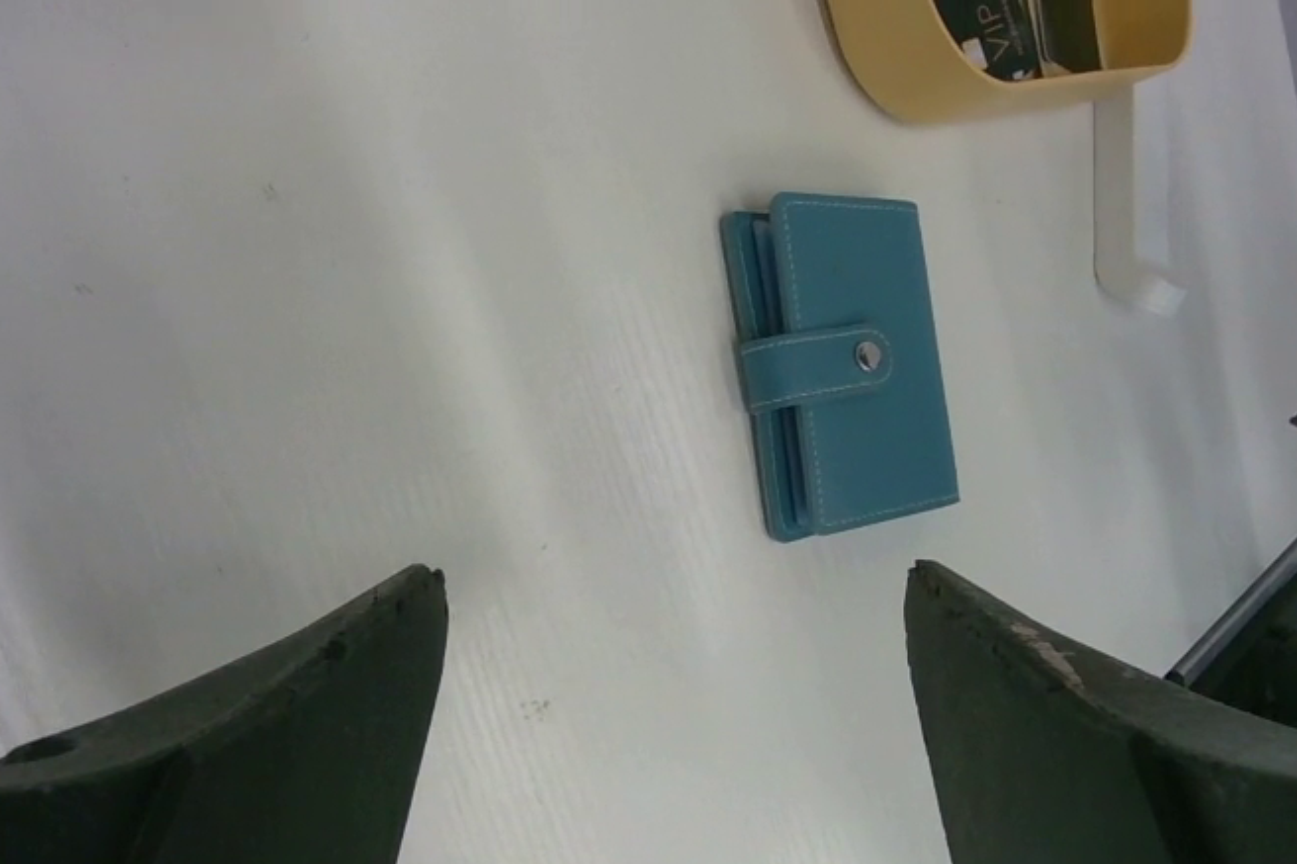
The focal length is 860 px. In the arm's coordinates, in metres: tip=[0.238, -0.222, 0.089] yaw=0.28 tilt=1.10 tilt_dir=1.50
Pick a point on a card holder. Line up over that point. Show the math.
Card holder: at (841, 376)
Going straight down, the gripper lands at: (495, 581)
Offset right in the image ≈ 0.101 m
Offset up in the image ≈ 0.061 m
Image right, in the arm's axes = (cos(yaw), sin(yaw)) = (cos(0.28), sin(0.28)) = (0.961, 0.276)
Image up, in the arm's axes = (-sin(yaw), cos(yaw)) = (-0.276, 0.961)
Move = offset right × image right + offset up × image up = 0.101 × (0.961, 0.276) + 0.061 × (-0.276, 0.961) = (0.080, 0.086) m
New position = tip + move = (0.238, -0.222) + (0.080, 0.086) = (0.318, -0.136) m
Length of the move = √(0.080² + 0.086²) = 0.117 m
Already lined up (within 0.02 m)? 0.117 ≥ 0.02, so no
